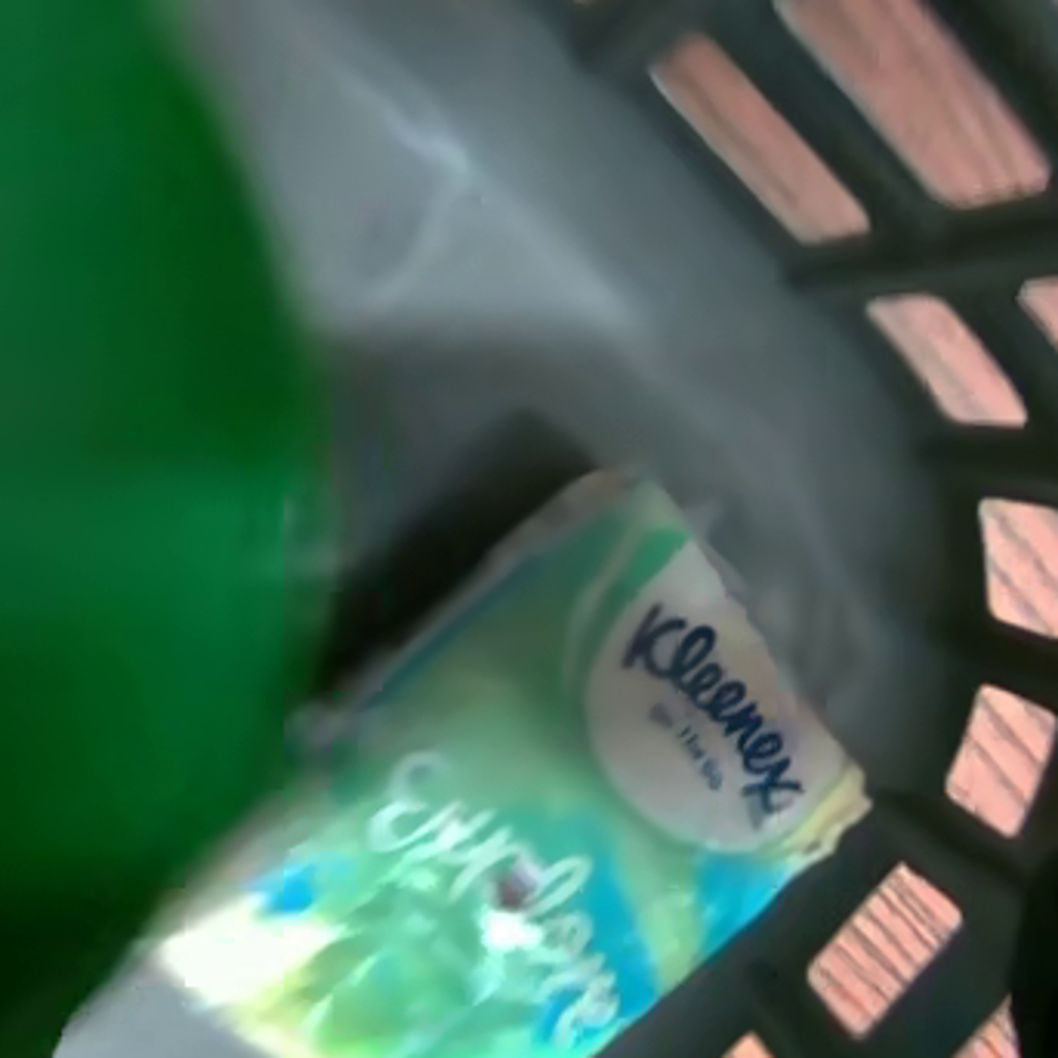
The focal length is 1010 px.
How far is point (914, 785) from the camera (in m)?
0.135
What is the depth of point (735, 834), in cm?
11.6
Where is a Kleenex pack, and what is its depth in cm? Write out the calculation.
Pixel: (559, 815)
Endpoints: (266, 1054), (747, 624)
Span in the image = √((747 − 266)² + (1054 − 624)²) = 645 px
Actual span ≈ 7.3 cm
Distance = focal length × actual span / span in the image = 1010 × 7.3 / 645 = 11.4 cm
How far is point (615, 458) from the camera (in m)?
0.137
